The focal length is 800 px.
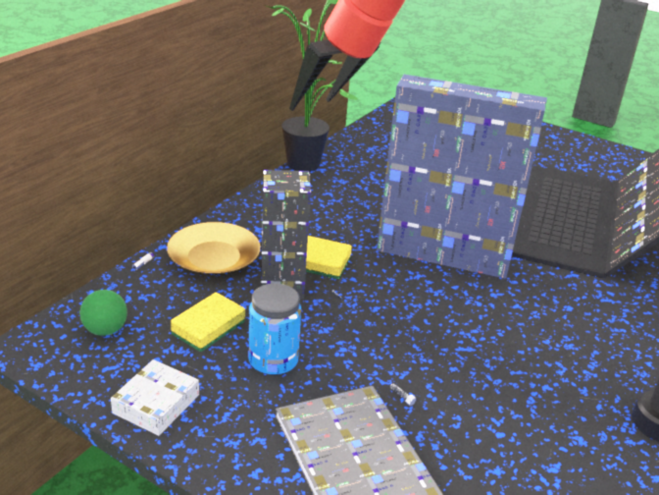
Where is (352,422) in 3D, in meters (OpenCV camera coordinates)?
(0.030, 0.226, 1.041)

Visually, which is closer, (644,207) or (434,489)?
(434,489)

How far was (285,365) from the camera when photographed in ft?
3.66

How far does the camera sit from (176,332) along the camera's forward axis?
1172 mm

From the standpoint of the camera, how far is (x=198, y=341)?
3.756 feet

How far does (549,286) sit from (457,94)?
366mm

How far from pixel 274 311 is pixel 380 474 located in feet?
0.82

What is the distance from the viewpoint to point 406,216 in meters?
1.36

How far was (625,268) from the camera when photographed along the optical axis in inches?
55.83

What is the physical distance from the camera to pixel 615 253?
1.40 m

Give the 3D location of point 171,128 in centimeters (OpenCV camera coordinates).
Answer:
(-32.3, -24.3, 162.9)

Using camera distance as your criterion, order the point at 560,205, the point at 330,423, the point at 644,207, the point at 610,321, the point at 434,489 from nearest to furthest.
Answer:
1. the point at 434,489
2. the point at 330,423
3. the point at 610,321
4. the point at 644,207
5. the point at 560,205

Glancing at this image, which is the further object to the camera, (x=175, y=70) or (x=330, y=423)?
(x=175, y=70)

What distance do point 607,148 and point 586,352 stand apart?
756mm

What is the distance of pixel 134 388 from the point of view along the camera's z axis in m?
1.04

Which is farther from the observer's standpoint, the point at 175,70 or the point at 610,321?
the point at 175,70

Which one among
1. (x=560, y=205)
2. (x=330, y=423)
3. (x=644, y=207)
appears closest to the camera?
(x=330, y=423)

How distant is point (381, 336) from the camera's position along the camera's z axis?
1214 mm

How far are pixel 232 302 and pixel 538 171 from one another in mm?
784

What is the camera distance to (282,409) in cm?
105.2

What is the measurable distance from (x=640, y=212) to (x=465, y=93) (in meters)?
0.44

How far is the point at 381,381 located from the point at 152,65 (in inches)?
30.54

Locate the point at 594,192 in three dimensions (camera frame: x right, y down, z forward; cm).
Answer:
(52.7, -10.8, 161.8)
